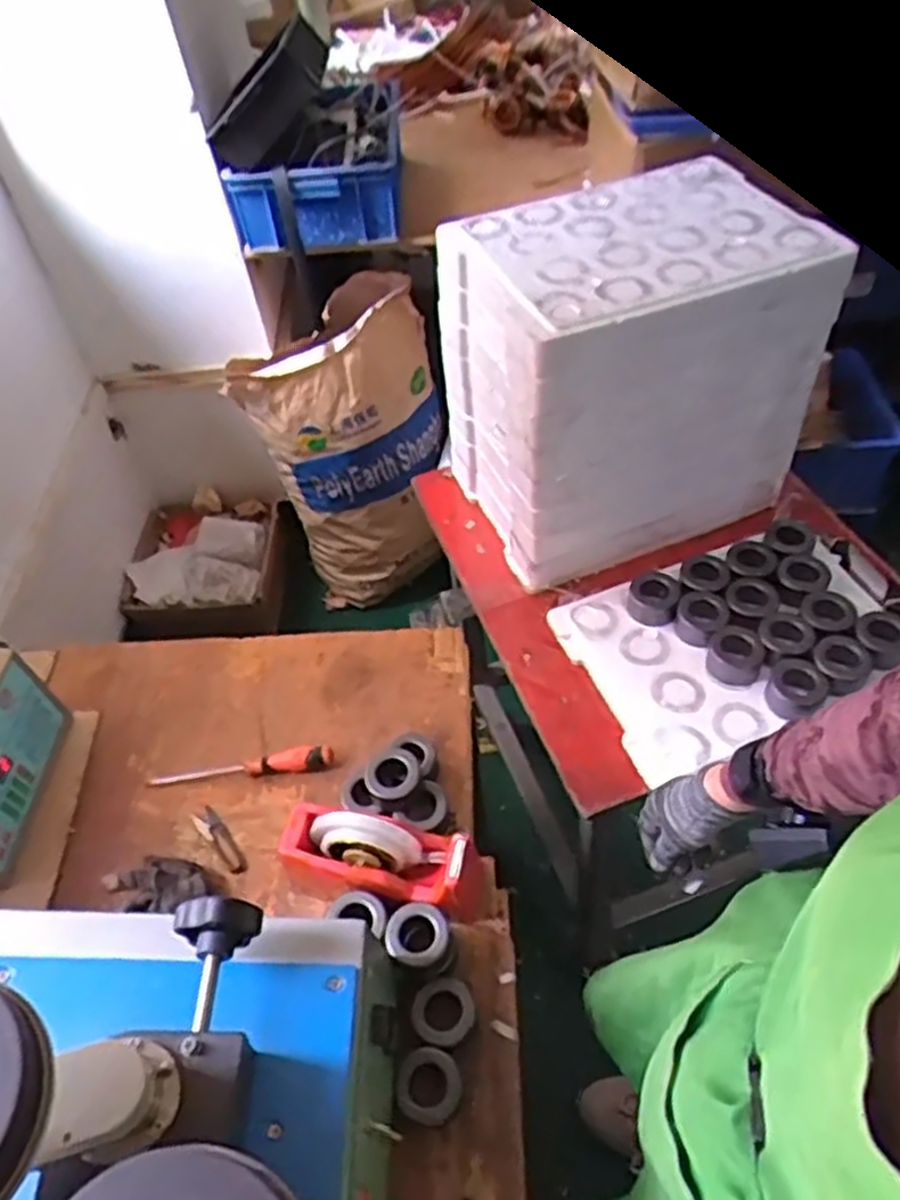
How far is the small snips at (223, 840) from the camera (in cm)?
94.8
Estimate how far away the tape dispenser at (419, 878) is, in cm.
85.7
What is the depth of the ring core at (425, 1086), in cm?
76.3
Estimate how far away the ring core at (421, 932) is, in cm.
80.1
